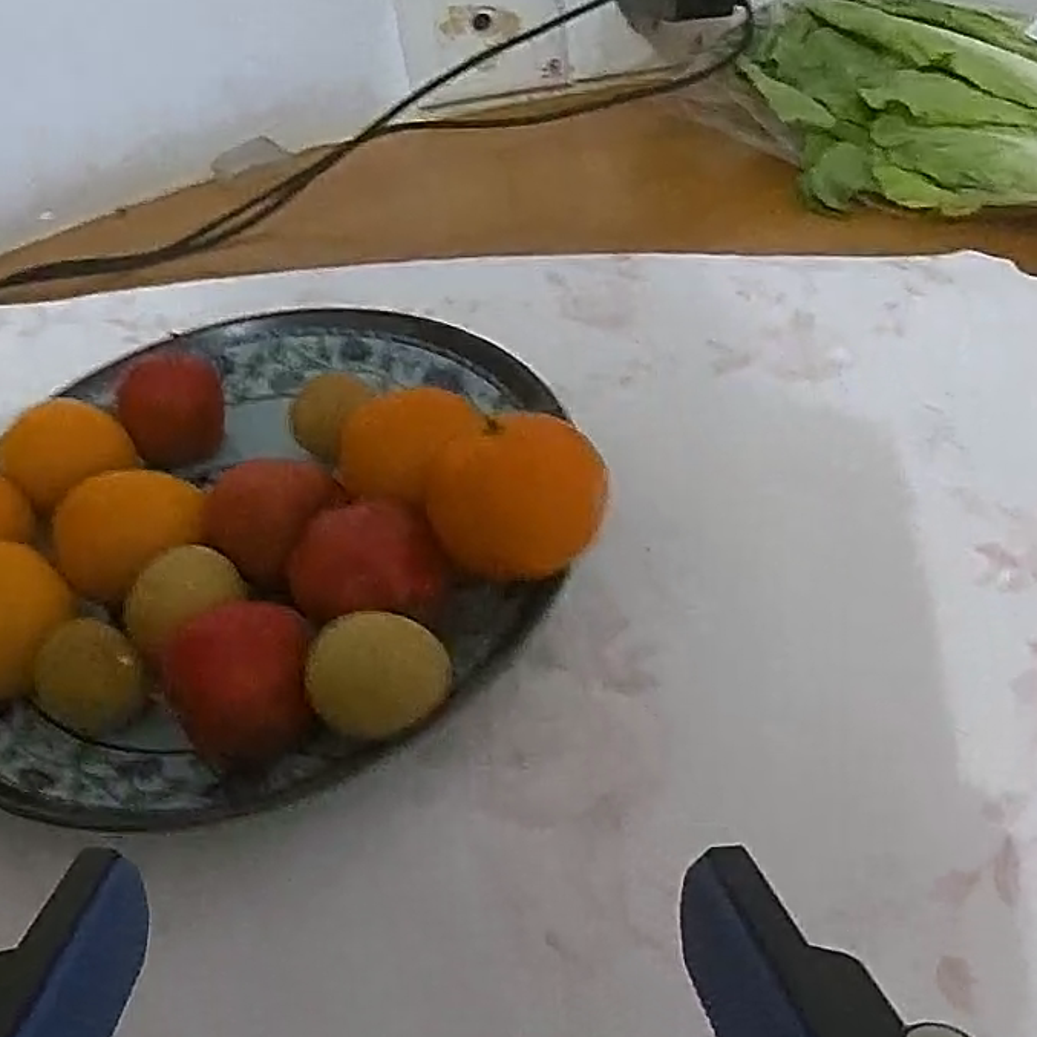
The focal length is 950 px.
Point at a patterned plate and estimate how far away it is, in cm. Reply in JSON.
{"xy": [140, 778], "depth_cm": 18.2}
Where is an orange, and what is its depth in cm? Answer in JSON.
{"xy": [513, 495], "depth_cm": 17.2}
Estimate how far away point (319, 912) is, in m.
0.167
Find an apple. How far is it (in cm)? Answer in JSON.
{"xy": [360, 558], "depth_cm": 18.0}
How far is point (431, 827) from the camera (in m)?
0.175
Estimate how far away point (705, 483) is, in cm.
22.7
